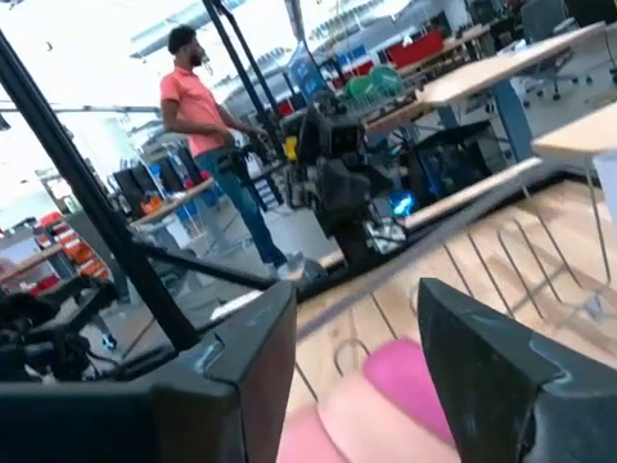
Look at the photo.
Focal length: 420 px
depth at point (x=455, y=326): 3 inches
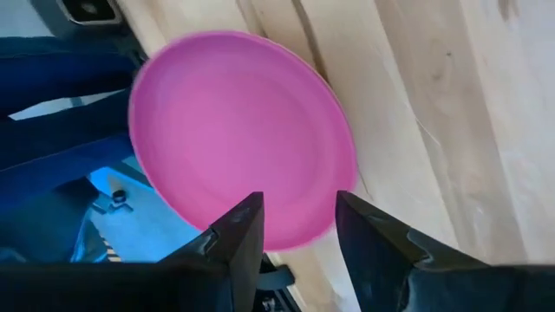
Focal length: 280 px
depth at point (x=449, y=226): 9 inches
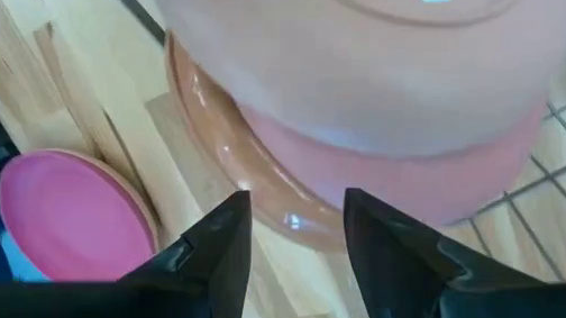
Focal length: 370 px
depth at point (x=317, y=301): 15 inches
